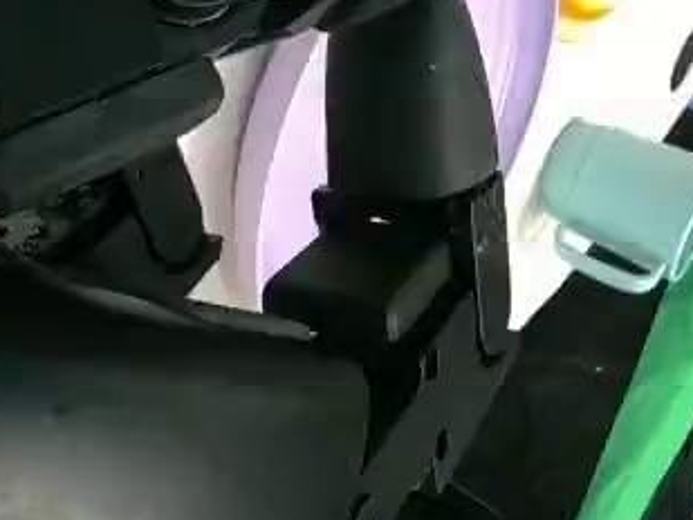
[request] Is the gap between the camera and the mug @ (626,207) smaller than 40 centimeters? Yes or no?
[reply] no
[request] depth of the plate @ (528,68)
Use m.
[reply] roughly 0.396 meters
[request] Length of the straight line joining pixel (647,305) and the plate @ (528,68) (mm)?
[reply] roughly 681 millimeters
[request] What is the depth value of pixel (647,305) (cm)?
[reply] roughly 100.8 centimeters
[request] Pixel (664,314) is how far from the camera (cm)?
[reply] roughly 100.9 centimeters
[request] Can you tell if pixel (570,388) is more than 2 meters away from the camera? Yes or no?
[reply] no
